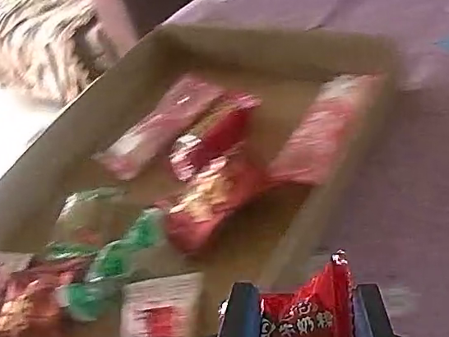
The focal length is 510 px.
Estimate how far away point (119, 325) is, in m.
0.233
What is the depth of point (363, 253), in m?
0.238
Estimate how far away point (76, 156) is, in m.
0.340
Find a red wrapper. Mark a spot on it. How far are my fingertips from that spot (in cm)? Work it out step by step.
Where the fingertips would meet: at (301, 306), depth ≈ 12.9 cm
Red wrapper: at (222, 130), depth ≈ 30.2 cm
Forward = object depth - fingertip depth = 30.2 - 12.9 = 17.3 cm
Right of the fingertips ≈ -4.6 cm
Down from the fingertips ≈ -5.8 cm
Straight-line distance = √(forward² + right² + down²) = √(17.3² + (-4.6)² + (-5.8)²) = 18.8 cm
